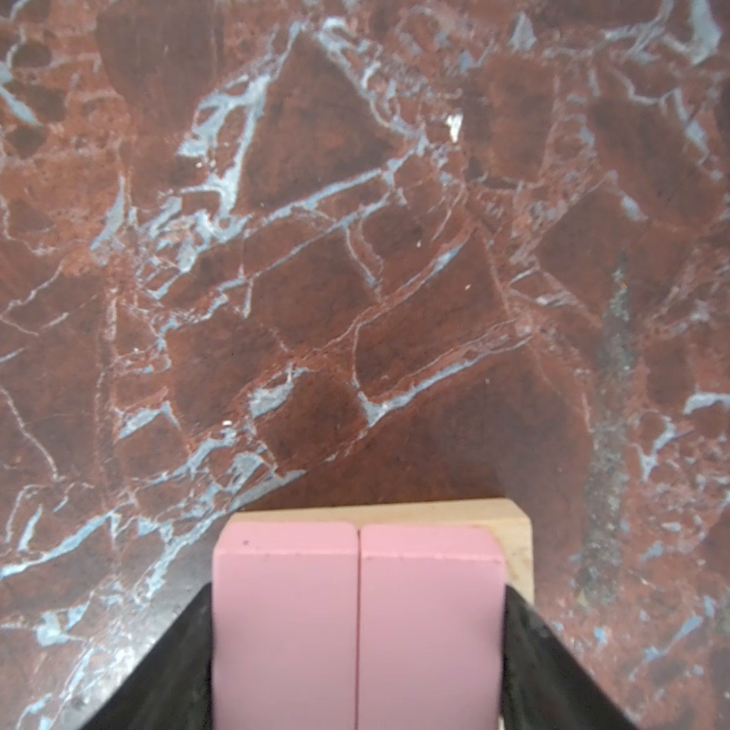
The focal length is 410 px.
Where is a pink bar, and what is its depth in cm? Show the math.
Pixel: (284, 566)
Opposite edges: (214, 625), (357, 626)
Apparent size = sqrt((357 - 214)^2 + (626 - 625)^2) = 143 px
True size ≈ 2.9 cm
Depth = focal length * true size / apparent size = 410 * 2.9 / 143 = 8.3 cm
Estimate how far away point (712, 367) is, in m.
0.114
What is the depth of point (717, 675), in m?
0.116
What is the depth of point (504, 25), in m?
0.111
